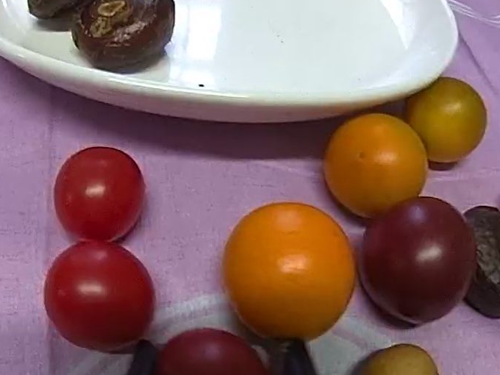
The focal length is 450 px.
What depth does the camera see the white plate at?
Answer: 21.3 cm
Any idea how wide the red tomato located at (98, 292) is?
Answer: 2.9 cm
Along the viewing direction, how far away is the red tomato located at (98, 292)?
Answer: 10.8 cm
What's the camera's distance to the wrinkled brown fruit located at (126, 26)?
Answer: 15.4 cm
